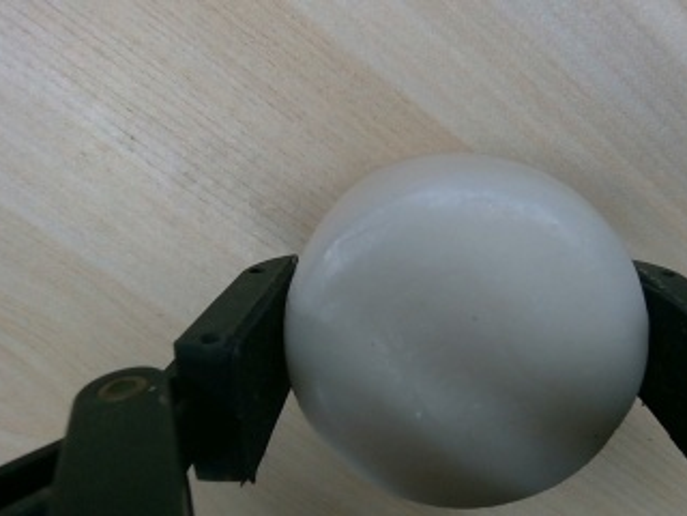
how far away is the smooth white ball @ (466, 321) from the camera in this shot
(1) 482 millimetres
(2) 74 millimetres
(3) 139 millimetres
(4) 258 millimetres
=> 2
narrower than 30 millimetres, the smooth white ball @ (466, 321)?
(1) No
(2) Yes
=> 1
